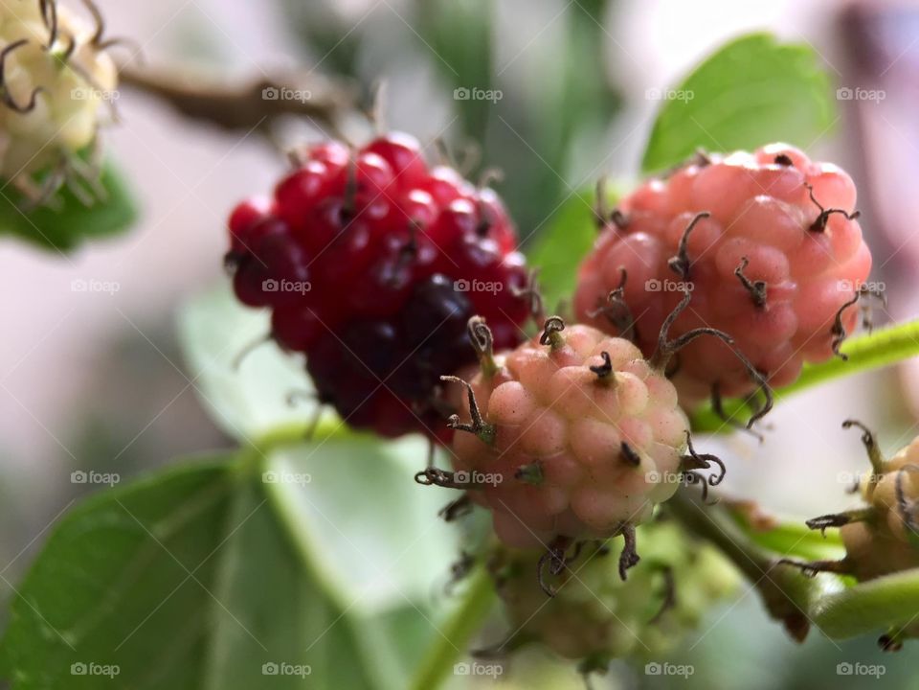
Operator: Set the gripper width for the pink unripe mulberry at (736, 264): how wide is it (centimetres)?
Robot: 1.1 centimetres
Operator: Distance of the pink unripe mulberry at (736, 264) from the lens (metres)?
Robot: 0.065 metres
